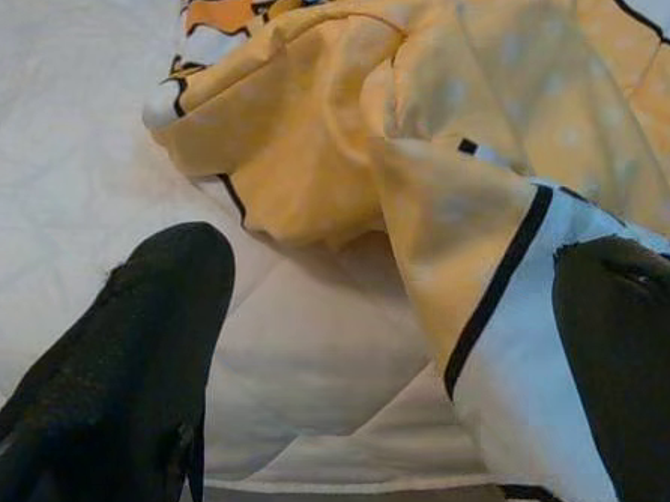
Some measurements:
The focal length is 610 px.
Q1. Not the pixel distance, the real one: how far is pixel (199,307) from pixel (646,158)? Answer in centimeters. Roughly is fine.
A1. It's about 28 centimeters.

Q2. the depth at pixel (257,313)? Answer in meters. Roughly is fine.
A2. The depth is 0.42 meters.

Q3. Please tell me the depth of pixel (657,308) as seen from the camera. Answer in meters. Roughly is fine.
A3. It's 0.07 meters away.

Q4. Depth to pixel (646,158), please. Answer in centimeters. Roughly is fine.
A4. Roughly 30 centimeters from the viewpoint.

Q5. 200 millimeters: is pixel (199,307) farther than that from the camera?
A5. no

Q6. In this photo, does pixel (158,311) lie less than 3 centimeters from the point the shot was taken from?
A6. no

